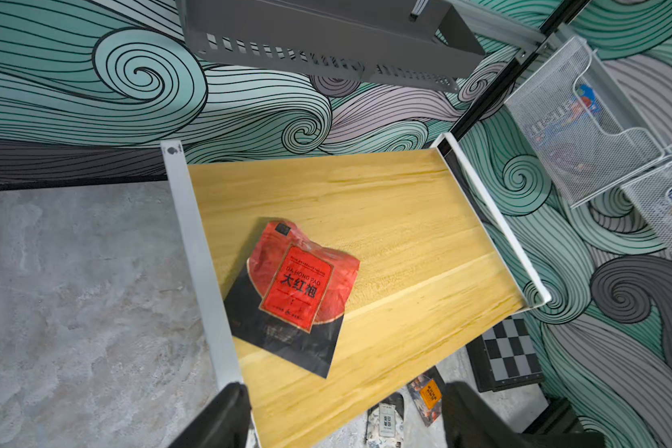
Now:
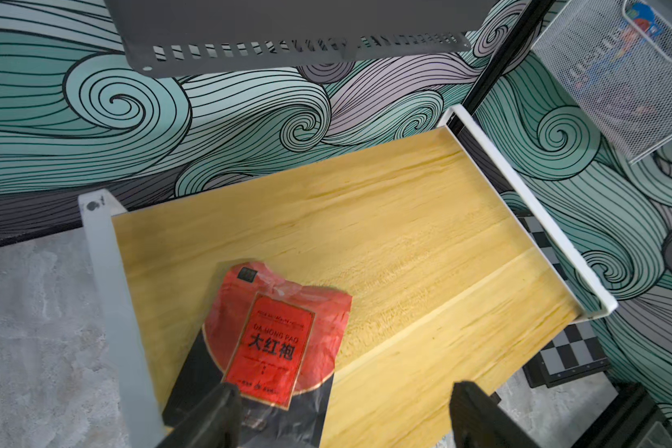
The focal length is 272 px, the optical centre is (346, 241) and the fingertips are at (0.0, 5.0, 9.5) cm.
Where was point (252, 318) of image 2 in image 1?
[286, 262]
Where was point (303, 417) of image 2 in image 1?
[320, 341]
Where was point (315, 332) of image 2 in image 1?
[333, 280]
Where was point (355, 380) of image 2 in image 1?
[359, 322]
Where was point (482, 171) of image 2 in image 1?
[462, 188]
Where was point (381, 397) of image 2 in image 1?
[377, 338]
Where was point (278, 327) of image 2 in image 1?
[305, 271]
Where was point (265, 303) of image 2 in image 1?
[296, 252]
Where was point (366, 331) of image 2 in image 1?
[368, 288]
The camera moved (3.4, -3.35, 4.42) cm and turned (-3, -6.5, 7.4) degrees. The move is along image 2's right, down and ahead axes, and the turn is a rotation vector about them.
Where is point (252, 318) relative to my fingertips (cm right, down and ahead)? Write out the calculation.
In image 1: (286, 262)
Lens distortion: small
Without the rotation = (286, 262) rotated by (3, 6.5, -7.4) degrees = (320, 253)
Shift in x = 320 − 252 = 68 px
Pixels from centre = 320 − 346 = -26 px
Depth = (focal length × move right − pixels from centre × move ahead) / shift = (272 × 3.4 − (-26) × 4.42) / 68 = (924.8 − (-114.92)) / 68 = 1039.72 / 68 = 15.3 cm
Right of the camera ≈ -5.3 cm
Down from the camera ≈ 4.1 cm
Offset = (right, down, depth) − fingertips = (-5.3, 4.1, 15.3) − (0.0, 5.0, 9.5) = (-5.3, -0.9, 5.8) cm
Would closing now pinch that exact spot? no
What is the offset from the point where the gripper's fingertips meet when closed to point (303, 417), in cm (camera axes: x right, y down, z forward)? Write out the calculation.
In image 1: (320, 341)
Lens distortion: small
Without the rotation = (320, 341) rotated by (3, 6.5, -7.4) degrees = (363, 325)
Shift in y = 325 − 417 = -92 px
Pixels from centre = 325 − 241 = 84 px
Depth = (focal length × move down − pixels from centre × move ahead) / shift = (272 × (-3.35) − 84 × 4.42) / (-92) = (-911.2 − 371.28) / (-92) = -1282.48 / (-92) = 13.9 cm
Right of the camera ≈ -2.2 cm
Down from the camera ≈ 8.4 cm
Offset = (right, down, depth) − fingertips = (-2.2, 8.4, 13.9) − (0.0, 5.0, 9.5) = (-2.2, 3.4, 4.4) cm
Would closing now pinch that exact spot? no
